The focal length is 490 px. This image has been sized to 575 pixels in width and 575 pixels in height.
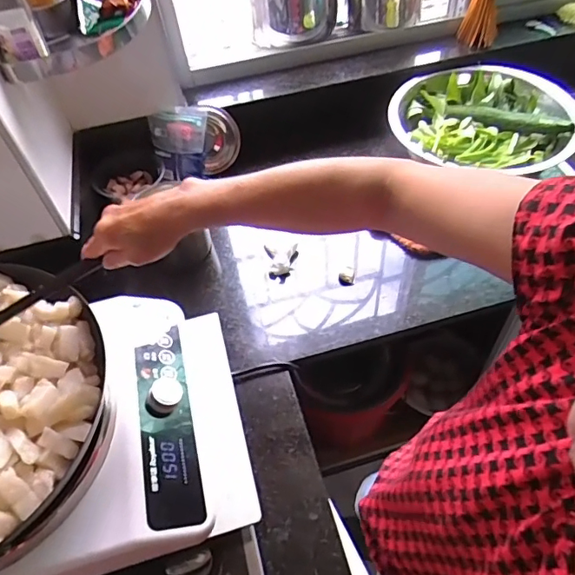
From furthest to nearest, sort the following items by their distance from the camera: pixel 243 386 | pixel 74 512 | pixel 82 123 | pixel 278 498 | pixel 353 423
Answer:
pixel 353 423
pixel 82 123
pixel 243 386
pixel 278 498
pixel 74 512

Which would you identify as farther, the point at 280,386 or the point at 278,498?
the point at 280,386

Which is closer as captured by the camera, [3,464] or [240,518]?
[3,464]

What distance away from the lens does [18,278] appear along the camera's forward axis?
59.5cm

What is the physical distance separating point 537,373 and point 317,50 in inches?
37.29

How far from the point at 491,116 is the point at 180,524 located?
94.1 centimetres

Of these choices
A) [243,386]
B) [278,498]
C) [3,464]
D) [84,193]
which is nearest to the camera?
[3,464]

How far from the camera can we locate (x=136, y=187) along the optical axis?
0.965 metres

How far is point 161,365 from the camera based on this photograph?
0.615 meters

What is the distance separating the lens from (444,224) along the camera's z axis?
0.385 metres

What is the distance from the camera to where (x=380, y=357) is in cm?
105.6

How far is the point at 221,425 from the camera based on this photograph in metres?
0.671

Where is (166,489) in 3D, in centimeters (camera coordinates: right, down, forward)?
(-12.8, 21.3, 52.7)

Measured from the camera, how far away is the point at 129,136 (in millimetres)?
941

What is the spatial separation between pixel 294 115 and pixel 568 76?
63.8 cm

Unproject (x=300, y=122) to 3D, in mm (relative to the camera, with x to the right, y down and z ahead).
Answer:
(31, -381, 1132)

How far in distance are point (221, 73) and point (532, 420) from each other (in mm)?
922

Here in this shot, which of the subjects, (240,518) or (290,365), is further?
(290,365)

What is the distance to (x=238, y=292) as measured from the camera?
81.2 cm

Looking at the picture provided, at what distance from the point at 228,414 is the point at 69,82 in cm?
71.8

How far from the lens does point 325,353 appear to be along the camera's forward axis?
2.454ft

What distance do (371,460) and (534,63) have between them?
105.1 cm

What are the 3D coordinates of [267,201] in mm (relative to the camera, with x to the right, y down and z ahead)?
(-18, -79, 453)
